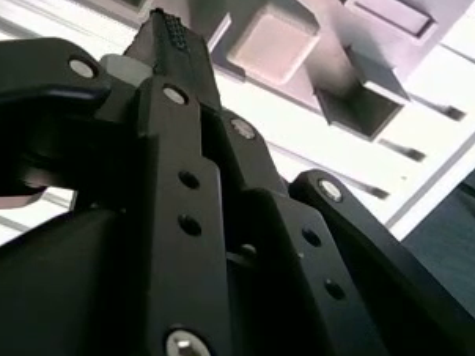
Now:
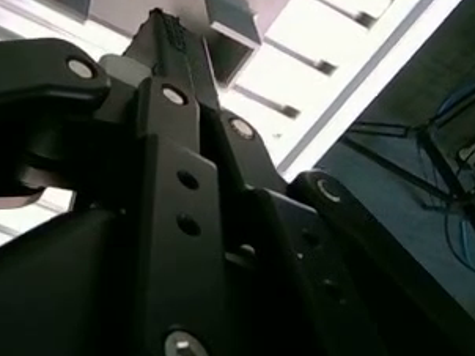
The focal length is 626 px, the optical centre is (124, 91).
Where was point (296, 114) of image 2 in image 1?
[421, 157]
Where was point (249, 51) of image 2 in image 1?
[398, 107]
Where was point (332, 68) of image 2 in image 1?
[461, 114]
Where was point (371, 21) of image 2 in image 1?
out of view
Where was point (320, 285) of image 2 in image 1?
on the gripper
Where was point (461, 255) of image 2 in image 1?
out of view
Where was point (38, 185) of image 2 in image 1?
on the gripper
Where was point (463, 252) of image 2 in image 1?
out of view
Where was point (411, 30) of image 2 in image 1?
out of view
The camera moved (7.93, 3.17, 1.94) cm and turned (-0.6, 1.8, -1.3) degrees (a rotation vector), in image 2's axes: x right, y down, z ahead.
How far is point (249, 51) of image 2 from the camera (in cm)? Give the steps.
Same point in image 1: (398, 107)
Lens distortion: small
Without the rotation = (398, 107) rotated by (0.6, -1.8, 1.3) degrees = (374, 106)
Disparity in x = 374 - 249 = 125 px
Pixels from centre = 374 - 124 = 250 px
Depth = (focal length × move right - pixels from centre × move ahead) / disparity = (626 × 7.93 - 250 × 1.94) / 125 = (4964.18 - 485) / 125 = 4479.18 / 125 = 35.8 cm
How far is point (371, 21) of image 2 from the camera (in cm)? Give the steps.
Same point in image 1: out of view, so can't triangulate
Depth by eye ≈ 39.2 cm
